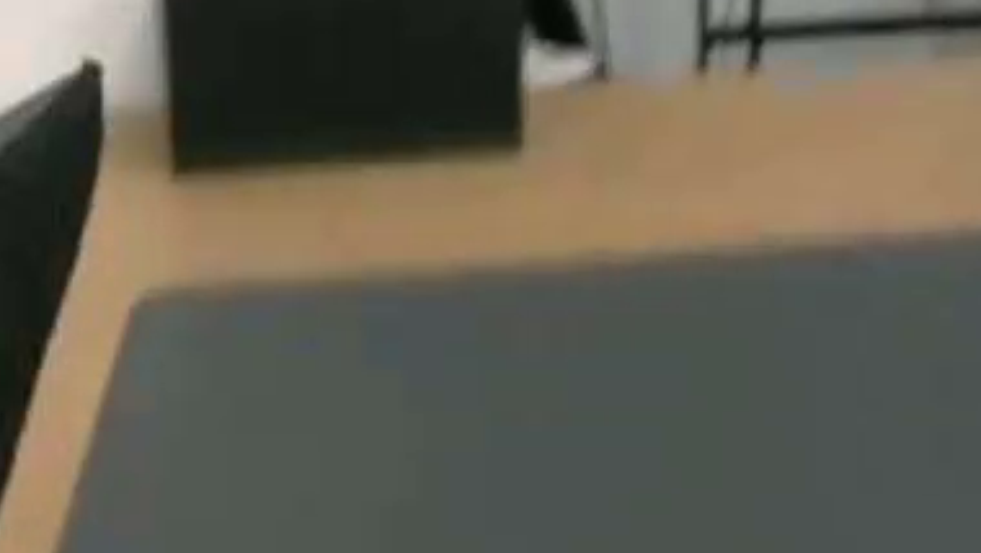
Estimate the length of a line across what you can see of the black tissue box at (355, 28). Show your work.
Physical size ≈ 19.5 cm
Endpoints: (167, 41), (522, 18)
Apparent size = √((522 - 167)² + (41 - 18)²) = 356 px
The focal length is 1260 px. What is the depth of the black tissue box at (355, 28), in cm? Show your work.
Distance = focal length · physical size / apparent size = 1260 · 19.5 / 356 = 69.0 cm
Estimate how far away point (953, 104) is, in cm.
78.5
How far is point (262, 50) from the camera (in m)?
0.689
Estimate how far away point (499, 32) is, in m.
0.706
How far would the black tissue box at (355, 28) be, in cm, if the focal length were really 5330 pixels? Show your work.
Distance = focal length · physical size / apparent size = 5330 · 19.5 / 356 = 292.0 cm
